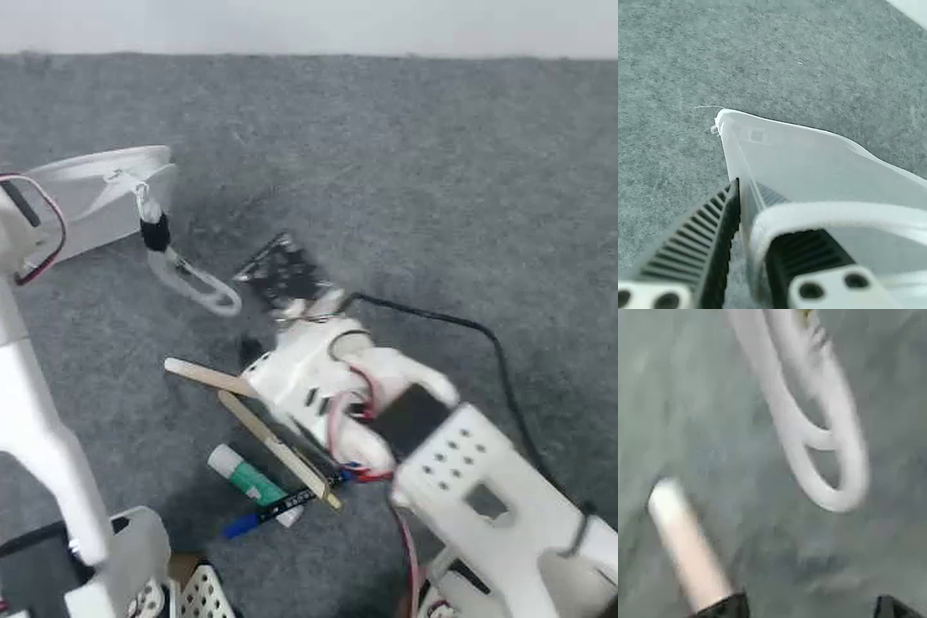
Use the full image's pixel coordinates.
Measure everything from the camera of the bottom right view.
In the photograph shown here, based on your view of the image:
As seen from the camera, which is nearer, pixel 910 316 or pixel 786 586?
pixel 786 586

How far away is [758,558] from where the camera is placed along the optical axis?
238mm

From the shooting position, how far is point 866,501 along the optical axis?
9.67 inches

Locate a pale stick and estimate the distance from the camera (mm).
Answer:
(690, 543), 235 mm

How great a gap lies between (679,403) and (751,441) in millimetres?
32

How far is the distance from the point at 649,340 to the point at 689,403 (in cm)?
3.4

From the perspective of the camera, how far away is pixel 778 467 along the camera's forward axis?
0.25 m

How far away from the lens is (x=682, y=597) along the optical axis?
0.23 meters

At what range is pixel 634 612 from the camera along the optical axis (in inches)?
9.13

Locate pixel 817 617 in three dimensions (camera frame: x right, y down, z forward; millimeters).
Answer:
(15, 51, 229)

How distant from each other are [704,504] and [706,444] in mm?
24

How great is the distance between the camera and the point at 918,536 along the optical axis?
0.788ft

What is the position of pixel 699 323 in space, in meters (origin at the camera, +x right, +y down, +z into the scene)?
(-0.029, -0.057, 0.284)

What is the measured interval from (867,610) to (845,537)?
27 mm

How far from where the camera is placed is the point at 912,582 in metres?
0.23

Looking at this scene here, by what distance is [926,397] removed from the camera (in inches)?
10.47

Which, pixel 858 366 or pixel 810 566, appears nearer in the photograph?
pixel 810 566
